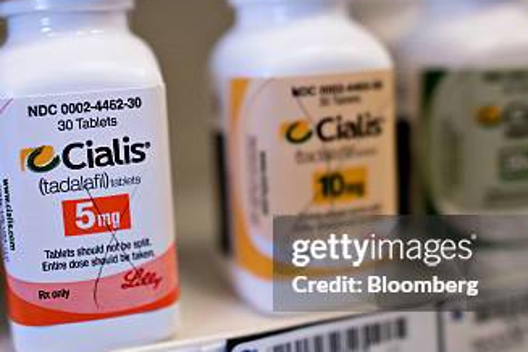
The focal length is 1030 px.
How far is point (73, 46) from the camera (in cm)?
20.6
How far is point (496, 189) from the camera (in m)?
0.248
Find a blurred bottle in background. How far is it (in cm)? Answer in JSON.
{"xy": [485, 68], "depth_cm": 24.5}
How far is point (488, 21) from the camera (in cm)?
25.4
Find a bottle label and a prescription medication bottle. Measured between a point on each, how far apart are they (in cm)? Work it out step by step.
Bottle label: pixel (83, 204), depth ≈ 20.5 cm
Prescription medication bottle: pixel (76, 131), depth ≈ 20.3 cm
Offset in the image plane ≈ 1.4 cm
Depth offset = 20.5 - 20.3 = 0.2 cm
Distance = sqrt(offset in the image plane^2 + depth offset^2) = sqrt(1.4^2 + 0.2^2) = 1.4 cm
